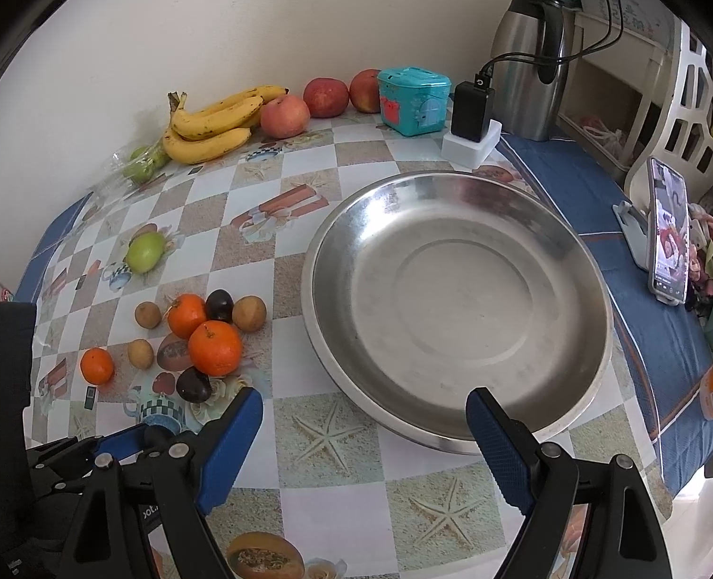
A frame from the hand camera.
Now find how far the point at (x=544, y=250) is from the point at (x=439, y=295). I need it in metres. Around 0.112 m
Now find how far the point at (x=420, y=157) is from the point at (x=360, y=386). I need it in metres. Around 0.278 m
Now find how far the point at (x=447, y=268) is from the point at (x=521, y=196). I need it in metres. Around 0.104 m
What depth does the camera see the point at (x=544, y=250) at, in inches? Around 8.6 in
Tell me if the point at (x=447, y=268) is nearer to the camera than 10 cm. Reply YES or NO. NO
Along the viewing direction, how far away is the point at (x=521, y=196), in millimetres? Around 225 mm
